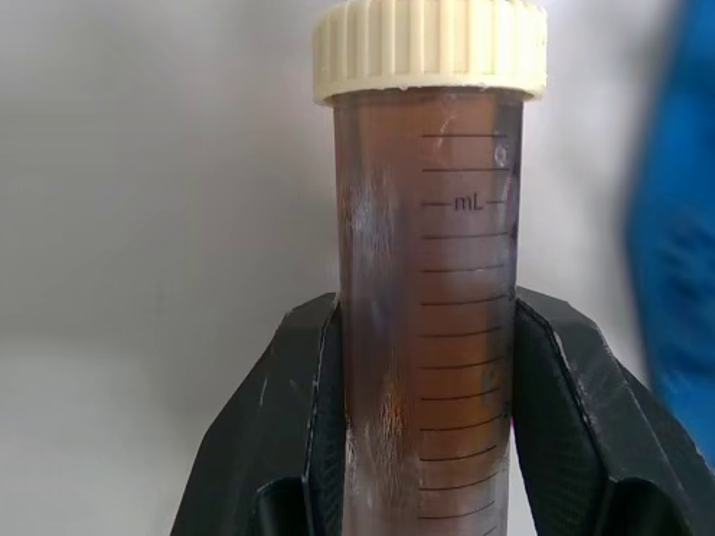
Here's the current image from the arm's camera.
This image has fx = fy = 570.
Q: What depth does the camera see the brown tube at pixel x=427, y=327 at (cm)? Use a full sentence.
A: The brown tube at pixel x=427, y=327 is at a depth of 7.8 cm.
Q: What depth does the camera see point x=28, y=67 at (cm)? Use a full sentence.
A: Point x=28, y=67 is at a depth of 10.5 cm.
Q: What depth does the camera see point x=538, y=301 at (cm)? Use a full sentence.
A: Point x=538, y=301 is at a depth of 8.6 cm.
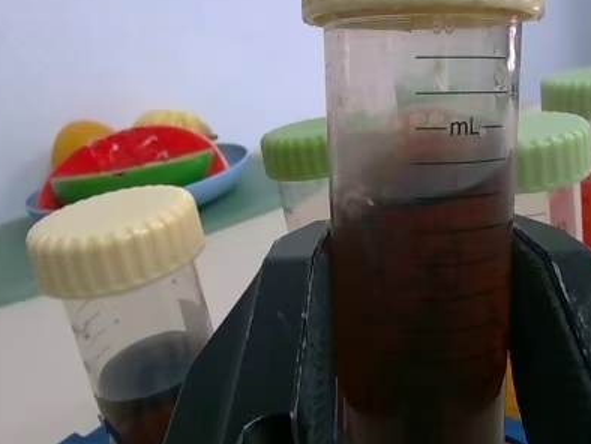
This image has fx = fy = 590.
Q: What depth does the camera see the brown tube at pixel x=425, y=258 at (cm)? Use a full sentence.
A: The brown tube at pixel x=425, y=258 is at a depth of 7.7 cm.
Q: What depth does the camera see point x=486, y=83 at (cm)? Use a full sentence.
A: Point x=486, y=83 is at a depth of 7.4 cm.
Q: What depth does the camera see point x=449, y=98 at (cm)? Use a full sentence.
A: Point x=449, y=98 is at a depth of 7.3 cm.
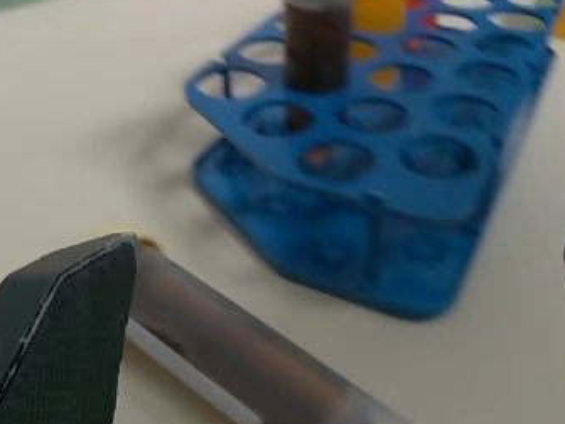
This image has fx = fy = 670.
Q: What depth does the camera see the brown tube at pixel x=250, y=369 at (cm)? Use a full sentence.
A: The brown tube at pixel x=250, y=369 is at a depth of 19.5 cm.
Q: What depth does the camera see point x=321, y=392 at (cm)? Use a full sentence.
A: Point x=321, y=392 is at a depth of 18.8 cm.
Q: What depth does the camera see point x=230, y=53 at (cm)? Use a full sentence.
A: Point x=230, y=53 is at a depth of 29.6 cm.
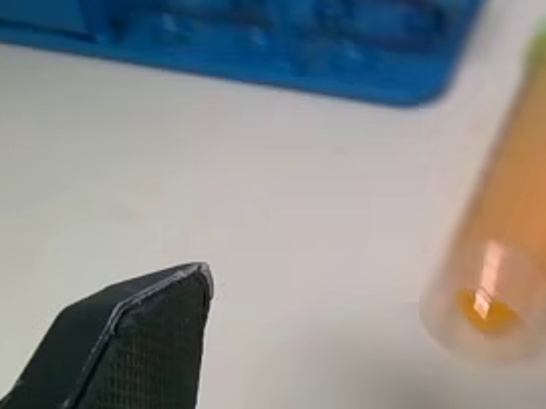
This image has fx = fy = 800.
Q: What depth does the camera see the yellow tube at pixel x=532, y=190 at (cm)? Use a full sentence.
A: The yellow tube at pixel x=532, y=190 is at a depth of 20.4 cm.
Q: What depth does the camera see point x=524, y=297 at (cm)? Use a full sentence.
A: Point x=524, y=297 is at a depth of 18.6 cm.
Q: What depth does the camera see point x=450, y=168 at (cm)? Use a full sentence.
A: Point x=450, y=168 is at a depth of 24.0 cm.
